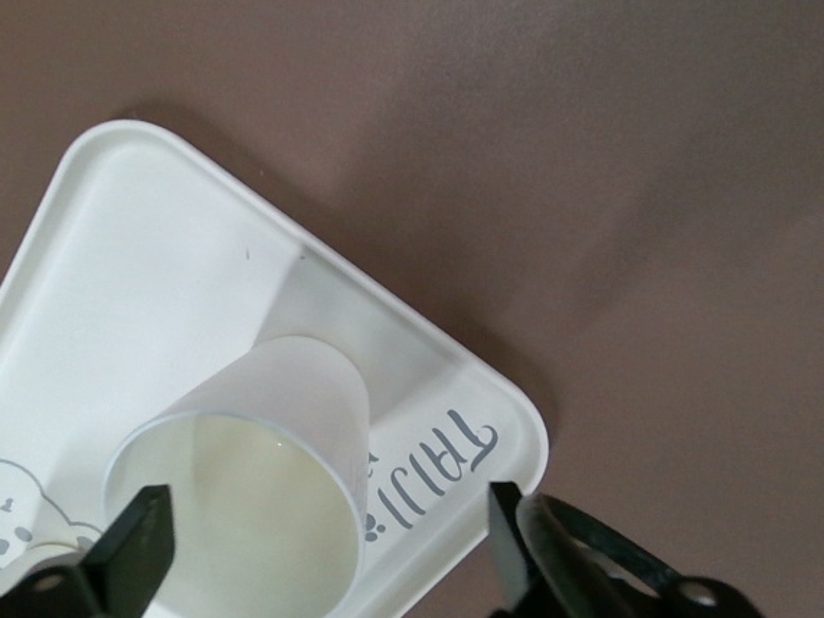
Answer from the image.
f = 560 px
The horizontal and vertical correction to target the tray at (x=153, y=267) is 7.5 centimeters to the left and 6.2 centimeters up.
The off-center distance of the white cup at (x=262, y=453) from the gripper centerline is 3.0 centimeters to the left.
Along the gripper's pointing direction, the tray at (x=153, y=267) lies ahead of the fingertips by 7.0 centimeters.
To be level with the white cup at (x=262, y=453), the gripper must still advance 6.0 centimeters.
